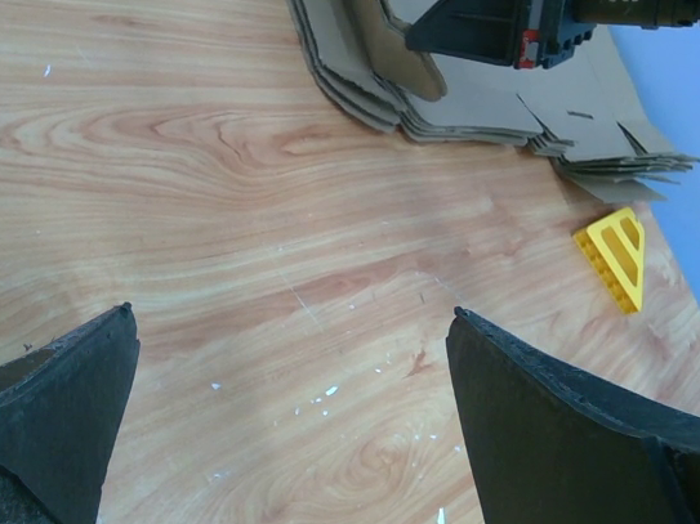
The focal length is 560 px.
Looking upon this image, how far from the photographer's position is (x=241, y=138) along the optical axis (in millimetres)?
324

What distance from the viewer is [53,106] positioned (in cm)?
25.3

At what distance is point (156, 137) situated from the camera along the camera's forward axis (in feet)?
0.94

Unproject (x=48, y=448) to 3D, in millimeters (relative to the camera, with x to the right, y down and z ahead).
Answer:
(-51, 32, 90)

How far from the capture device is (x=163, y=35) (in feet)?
1.02

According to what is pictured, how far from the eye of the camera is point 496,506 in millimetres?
117

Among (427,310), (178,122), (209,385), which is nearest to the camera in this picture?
(209,385)

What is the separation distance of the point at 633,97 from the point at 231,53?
0.60 m

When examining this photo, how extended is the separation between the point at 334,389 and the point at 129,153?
0.17 m

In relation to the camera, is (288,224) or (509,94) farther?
(509,94)

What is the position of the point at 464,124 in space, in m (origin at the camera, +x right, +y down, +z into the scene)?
(0.088, -0.108, 0.443)

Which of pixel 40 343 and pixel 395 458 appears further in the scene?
pixel 395 458

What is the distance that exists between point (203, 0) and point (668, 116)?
634mm

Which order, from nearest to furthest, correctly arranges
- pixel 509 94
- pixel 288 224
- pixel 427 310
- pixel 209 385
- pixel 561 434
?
pixel 561 434, pixel 209 385, pixel 288 224, pixel 427 310, pixel 509 94

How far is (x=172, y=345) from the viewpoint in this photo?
25.2 cm

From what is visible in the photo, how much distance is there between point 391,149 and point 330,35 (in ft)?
0.30

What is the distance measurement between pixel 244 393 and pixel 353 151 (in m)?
0.19

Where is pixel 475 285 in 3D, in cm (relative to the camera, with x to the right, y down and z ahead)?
(9.2, 1.7, 42.5)

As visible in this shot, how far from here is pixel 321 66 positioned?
14.97 inches

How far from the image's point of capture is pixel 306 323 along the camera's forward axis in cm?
30.8

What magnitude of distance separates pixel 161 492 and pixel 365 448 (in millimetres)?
117

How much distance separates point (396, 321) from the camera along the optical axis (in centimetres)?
35.7

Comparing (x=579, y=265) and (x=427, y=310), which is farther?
(x=579, y=265)
